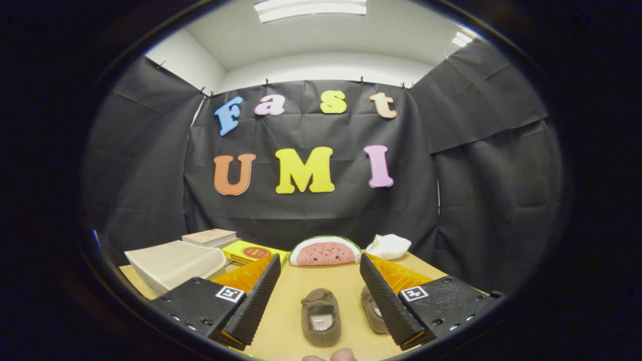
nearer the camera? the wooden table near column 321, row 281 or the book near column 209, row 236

Going with the wooden table.

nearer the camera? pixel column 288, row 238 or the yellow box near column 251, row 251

Going with the yellow box near column 251, row 251.

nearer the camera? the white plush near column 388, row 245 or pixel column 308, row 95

Going with the white plush near column 388, row 245.

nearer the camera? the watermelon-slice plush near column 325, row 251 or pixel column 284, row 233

Going with the watermelon-slice plush near column 325, row 251.

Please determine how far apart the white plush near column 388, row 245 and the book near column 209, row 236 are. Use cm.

~80.8 cm

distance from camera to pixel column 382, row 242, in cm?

Roughly 60.9 cm.

